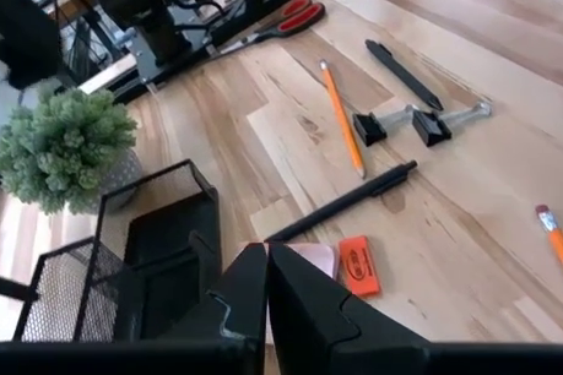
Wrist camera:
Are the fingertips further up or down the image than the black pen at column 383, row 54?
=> Down.
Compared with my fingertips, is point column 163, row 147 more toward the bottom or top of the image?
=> Top.
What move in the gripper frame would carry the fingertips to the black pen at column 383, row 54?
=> Right: 14.3 cm, then up: 5.2 cm, then forward: 34.7 cm.
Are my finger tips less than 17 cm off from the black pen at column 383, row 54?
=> No.
